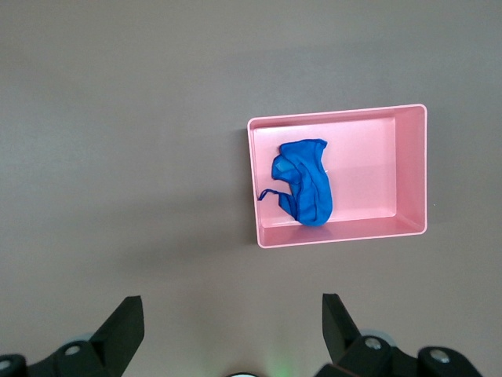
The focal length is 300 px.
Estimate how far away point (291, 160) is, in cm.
62.8
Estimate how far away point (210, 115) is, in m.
0.631
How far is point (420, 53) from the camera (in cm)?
61.3
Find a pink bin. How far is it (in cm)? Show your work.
Position in the image: (375, 152)
Edges: (253, 183), (425, 169)
Apparent span = sqrt((425 - 253)^2 + (183 - 169)^2) = 173 px
Actual span: about 33.8 cm
Distance = focal length * actual span / apparent span = 300 * 33.8 / 173 = 58.6 cm
